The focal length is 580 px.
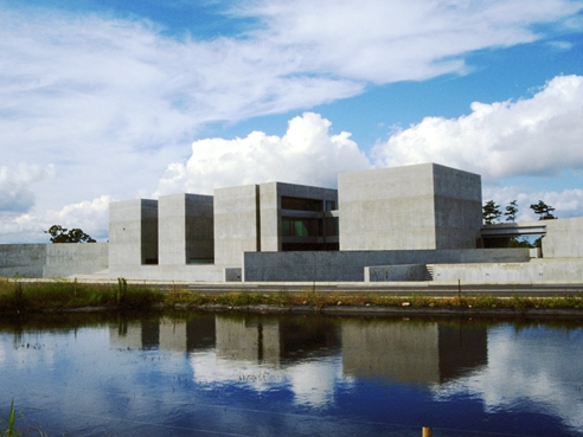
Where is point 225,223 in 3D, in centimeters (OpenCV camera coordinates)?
(-645, 47, 5656)

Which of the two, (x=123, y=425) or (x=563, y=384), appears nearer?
(x=123, y=425)

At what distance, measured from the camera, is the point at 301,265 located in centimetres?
4169

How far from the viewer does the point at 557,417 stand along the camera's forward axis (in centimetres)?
1096

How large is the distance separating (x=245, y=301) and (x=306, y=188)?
108 ft

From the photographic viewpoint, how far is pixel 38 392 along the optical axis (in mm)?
13785

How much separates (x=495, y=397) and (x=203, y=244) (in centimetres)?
5144

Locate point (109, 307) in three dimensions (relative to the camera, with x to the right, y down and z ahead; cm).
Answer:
(-915, 447, 2912)

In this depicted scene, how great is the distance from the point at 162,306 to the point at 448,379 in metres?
18.7

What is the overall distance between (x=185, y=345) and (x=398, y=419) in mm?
10245

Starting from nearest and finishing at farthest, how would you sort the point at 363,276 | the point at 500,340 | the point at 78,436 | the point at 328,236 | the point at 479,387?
the point at 78,436, the point at 479,387, the point at 500,340, the point at 363,276, the point at 328,236

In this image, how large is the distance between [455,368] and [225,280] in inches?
1157

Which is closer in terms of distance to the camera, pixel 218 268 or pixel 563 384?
pixel 563 384

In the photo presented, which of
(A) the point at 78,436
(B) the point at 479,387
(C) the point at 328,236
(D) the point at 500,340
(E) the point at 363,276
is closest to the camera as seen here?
(A) the point at 78,436

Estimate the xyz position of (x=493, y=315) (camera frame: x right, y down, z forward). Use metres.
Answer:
(7.88, 3.79, 22.41)

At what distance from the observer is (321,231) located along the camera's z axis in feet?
203

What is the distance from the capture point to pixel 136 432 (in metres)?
10.5

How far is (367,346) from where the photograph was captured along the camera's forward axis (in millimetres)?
17970

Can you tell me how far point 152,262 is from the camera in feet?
219

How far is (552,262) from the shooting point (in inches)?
1440

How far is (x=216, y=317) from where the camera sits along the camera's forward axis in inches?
1018

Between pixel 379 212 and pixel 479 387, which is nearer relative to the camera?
pixel 479 387

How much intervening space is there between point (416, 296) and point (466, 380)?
11834mm
